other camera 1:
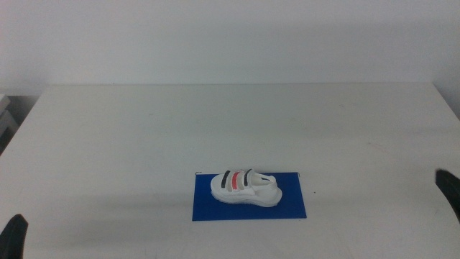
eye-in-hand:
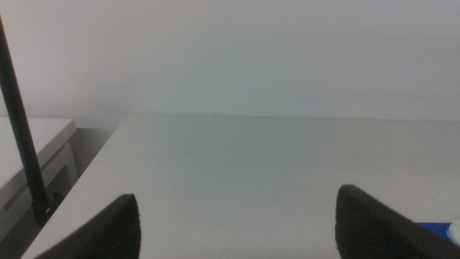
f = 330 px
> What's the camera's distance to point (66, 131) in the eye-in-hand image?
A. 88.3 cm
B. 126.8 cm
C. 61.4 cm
C
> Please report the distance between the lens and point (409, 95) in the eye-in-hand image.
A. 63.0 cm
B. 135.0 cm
A
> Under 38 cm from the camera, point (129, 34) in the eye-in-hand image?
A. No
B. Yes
A
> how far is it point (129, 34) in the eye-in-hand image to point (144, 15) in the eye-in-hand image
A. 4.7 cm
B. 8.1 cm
A
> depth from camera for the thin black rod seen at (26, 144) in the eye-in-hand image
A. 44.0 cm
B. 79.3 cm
A
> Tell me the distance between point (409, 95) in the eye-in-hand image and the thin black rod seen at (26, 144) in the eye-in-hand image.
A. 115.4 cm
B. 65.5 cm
B
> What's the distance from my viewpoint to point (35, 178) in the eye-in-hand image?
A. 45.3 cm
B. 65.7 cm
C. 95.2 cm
A
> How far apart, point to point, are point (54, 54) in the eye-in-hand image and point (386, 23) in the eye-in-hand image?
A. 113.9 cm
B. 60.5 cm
B
